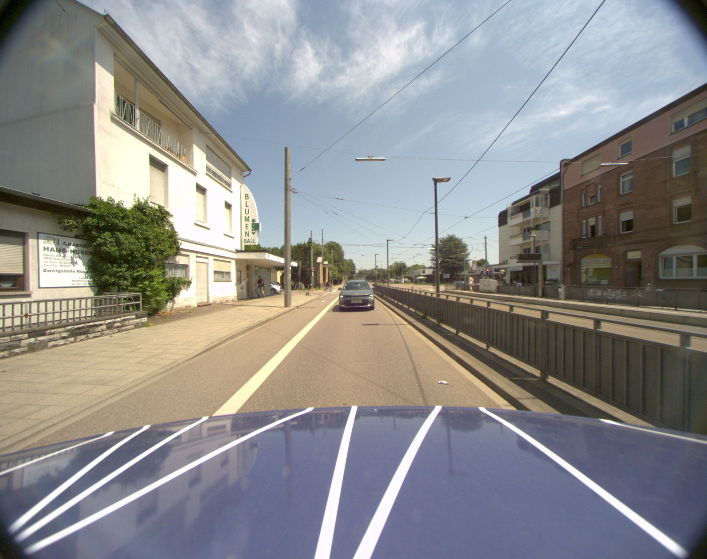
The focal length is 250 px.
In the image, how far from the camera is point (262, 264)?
22708 millimetres

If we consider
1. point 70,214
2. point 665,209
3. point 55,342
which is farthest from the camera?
point 665,209

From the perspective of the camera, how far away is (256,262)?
20.4 m

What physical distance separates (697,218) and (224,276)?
3219 centimetres

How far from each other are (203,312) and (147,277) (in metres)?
3.55

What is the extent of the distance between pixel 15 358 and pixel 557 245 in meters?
38.9

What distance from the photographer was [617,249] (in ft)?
72.7

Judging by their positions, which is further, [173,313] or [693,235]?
[693,235]

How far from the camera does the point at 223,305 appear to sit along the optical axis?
1533 centimetres

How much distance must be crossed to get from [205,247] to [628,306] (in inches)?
881

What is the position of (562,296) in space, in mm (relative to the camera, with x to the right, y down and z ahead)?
(13209, 889, 15762)

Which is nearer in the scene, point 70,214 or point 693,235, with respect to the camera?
point 70,214

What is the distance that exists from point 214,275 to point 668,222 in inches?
1271

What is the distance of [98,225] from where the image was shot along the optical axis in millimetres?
7659

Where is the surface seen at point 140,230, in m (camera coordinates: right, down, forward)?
(-7.83, -1.89, 9.07)

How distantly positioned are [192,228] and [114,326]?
7.61 meters

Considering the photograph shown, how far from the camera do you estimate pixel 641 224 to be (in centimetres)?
2037

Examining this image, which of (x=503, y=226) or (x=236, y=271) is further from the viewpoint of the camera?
(x=503, y=226)

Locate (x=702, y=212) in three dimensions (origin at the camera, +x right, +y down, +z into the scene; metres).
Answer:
(23.41, -4.69, 16.71)

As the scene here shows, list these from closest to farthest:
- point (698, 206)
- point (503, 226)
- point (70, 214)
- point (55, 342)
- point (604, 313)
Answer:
point (55, 342) → point (70, 214) → point (604, 313) → point (698, 206) → point (503, 226)

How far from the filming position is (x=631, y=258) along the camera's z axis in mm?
21196

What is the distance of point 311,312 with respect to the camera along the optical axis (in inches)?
530

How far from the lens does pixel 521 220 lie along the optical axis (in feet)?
106
